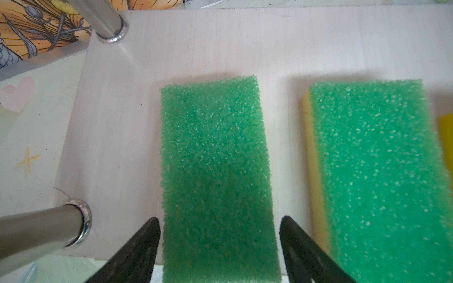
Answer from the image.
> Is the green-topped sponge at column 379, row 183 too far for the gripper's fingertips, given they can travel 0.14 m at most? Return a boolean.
False
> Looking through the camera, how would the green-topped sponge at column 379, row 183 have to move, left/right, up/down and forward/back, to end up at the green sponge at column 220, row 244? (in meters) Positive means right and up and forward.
-0.091, -0.033, +0.001
